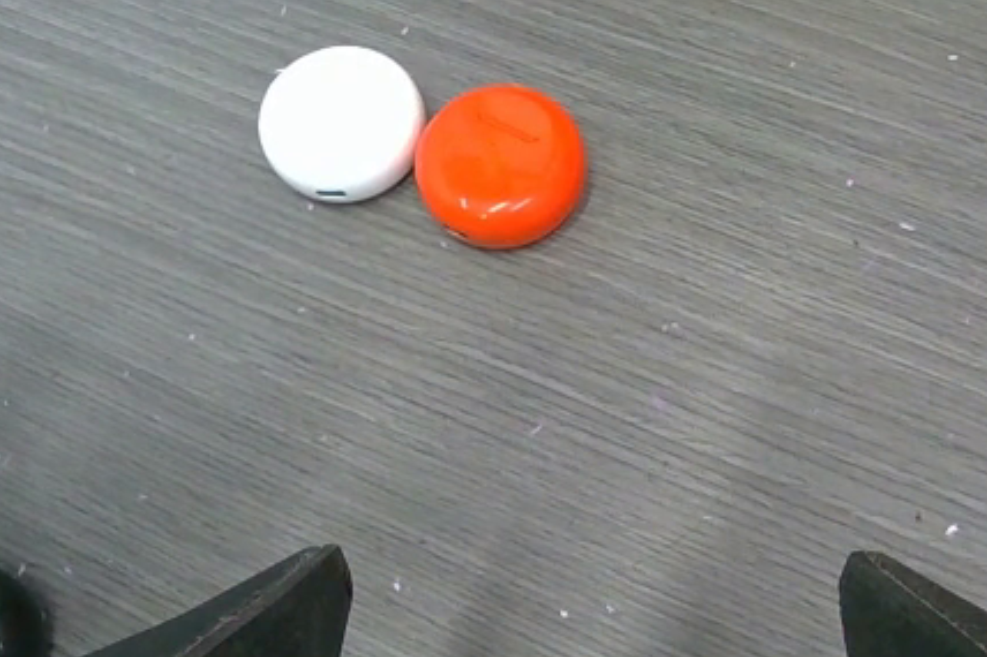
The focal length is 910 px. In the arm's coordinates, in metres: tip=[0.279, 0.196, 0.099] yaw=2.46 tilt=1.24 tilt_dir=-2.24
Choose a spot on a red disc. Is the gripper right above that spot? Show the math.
Red disc: pixel (501, 164)
Where the gripper would land: (611, 653)
Error right in the image ≈ -0.029 m
Error up in the image ≈ 0.133 m
Image right, in the arm's axes = (cos(yaw), sin(yaw)) = (cos(2.46), sin(2.46)) = (-0.777, 0.630)
Image up, in the arm's axes = (-sin(yaw), cos(yaw)) = (-0.630, -0.777)
Move = error right · image right + error up · image up = -0.029 · (-0.777, 0.630) + 0.133 · (-0.630, -0.777) = (-0.061, -0.122) m
Target = tip + move = (0.279, 0.196) + (-0.061, -0.122) = (0.218, 0.074) m
Length of the move = √((-0.061)² + (-0.122)²) = 0.136 m
Lined up (within 0.02 m)? 0.136 ≥ 0.02, so no
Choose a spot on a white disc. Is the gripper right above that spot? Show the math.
White disc: pixel (342, 123)
Where the gripper would land: (611, 653)
Error right in the image ≈ -0.078 m
Error up in the image ≈ 0.152 m
Image right, in the arm's axes = (cos(yaw), sin(yaw)) = (cos(2.46), sin(2.46)) = (-0.777, 0.630)
Image up, in the arm's axes = (-sin(yaw), cos(yaw)) = (-0.630, -0.777)
Move = error right · image right + error up · image up = -0.078 · (-0.777, 0.630) + 0.152 · (-0.630, -0.777) = (-0.035, -0.167) m
Target = tip + move = (0.279, 0.196) + (-0.035, -0.167) = (0.244, 0.029) m
Length of the move = √((-0.035)² + (-0.167)²) = 0.171 m
Lined up (within 0.02 m)? 0.171 ≥ 0.02, so no
